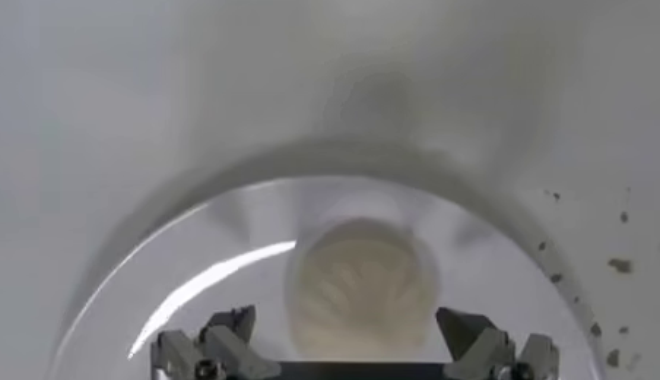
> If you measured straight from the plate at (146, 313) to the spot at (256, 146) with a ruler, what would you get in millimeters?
111 millimeters.
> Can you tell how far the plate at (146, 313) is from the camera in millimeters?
258 millimeters.
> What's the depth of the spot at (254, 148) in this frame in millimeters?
280 millimeters.
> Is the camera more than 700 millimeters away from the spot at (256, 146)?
No.
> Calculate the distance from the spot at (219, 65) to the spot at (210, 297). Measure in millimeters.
134 millimeters.
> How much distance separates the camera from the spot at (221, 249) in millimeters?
261 millimeters.
